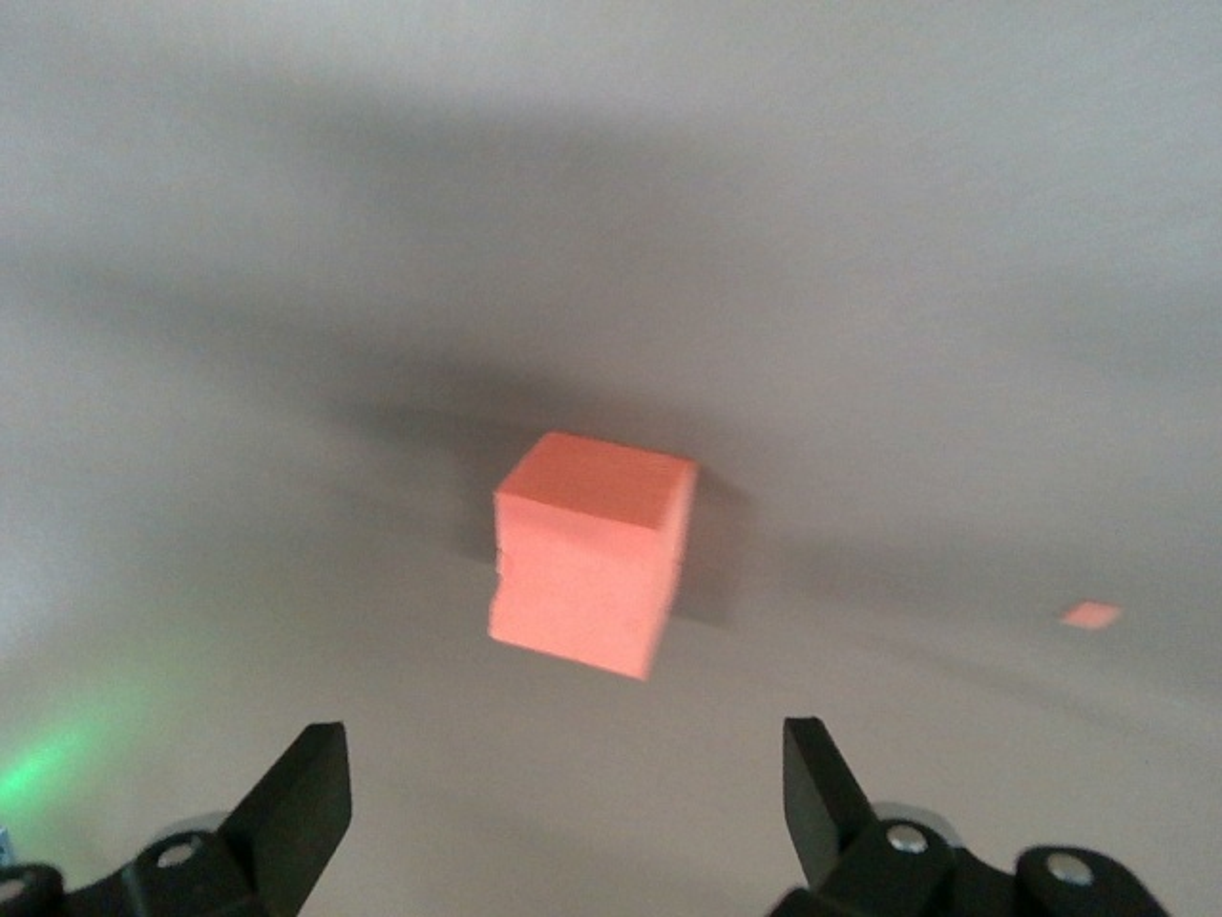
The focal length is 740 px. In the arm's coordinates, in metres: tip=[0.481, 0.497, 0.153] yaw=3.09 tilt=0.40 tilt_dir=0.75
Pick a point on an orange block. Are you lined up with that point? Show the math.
Orange block: pixel (592, 514)
Where the gripper would land: (657, 540)
Offset right in the image ≈ -0.022 m
Offset up in the image ≈ 0.007 m
Image right, in the arm's axes = (cos(yaw), sin(yaw)) = (cos(3.09), sin(3.09)) = (-0.999, 0.052)
Image up, in the arm's axes = (-sin(yaw), cos(yaw)) = (-0.052, -0.999)
Move = offset right * image right + offset up * image up = -0.022 * (-0.999, 0.052) + 0.007 * (-0.052, -0.999) = (0.022, -0.008) m
Target = tip + move = (0.481, 0.497) + (0.022, -0.008) = (0.503, 0.489) m
Distance to move = sqrt(0.022^2 + (-0.008)^2) = 0.023 m
Lined up (within 0.02 m)? 0.023 >= 0.02, so no
